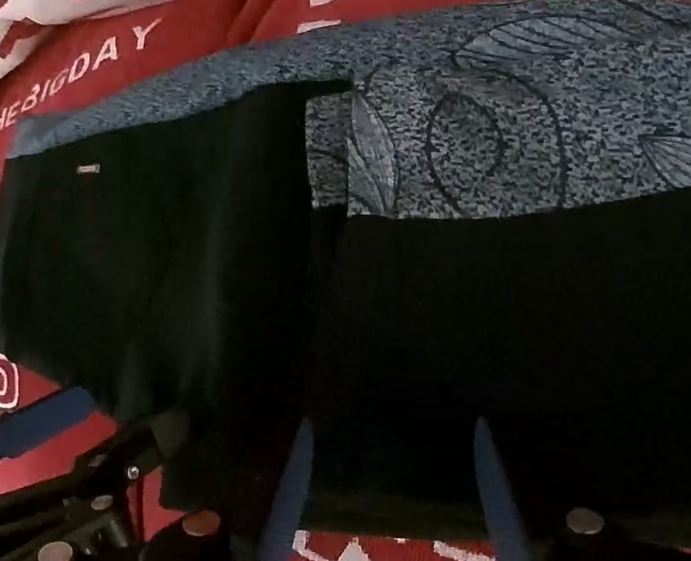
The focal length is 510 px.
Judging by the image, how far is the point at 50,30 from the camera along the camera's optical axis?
1.158ft

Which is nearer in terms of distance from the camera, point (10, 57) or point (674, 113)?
point (674, 113)

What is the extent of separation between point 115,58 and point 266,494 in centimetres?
33.9

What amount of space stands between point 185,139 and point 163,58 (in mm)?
115

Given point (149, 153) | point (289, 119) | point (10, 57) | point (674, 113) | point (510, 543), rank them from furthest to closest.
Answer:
point (10, 57) → point (149, 153) → point (289, 119) → point (674, 113) → point (510, 543)

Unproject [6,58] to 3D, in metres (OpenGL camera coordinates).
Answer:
(-0.313, 0.202, -0.352)

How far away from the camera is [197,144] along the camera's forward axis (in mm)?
221

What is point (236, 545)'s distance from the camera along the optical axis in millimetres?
76

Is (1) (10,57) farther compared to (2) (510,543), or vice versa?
(1) (10,57)

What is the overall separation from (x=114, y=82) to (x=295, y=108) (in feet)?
0.675

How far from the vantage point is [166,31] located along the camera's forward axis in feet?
0.985

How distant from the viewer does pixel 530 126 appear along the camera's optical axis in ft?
0.410

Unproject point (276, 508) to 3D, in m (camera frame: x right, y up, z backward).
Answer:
(-0.014, -0.044, -0.091)

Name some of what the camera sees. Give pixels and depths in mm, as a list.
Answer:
- patterned cloth [609,109]: 113 mm

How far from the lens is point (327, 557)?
162mm

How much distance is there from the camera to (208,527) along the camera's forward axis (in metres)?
0.079

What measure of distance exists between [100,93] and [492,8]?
0.286 meters

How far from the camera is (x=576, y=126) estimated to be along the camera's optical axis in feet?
0.389
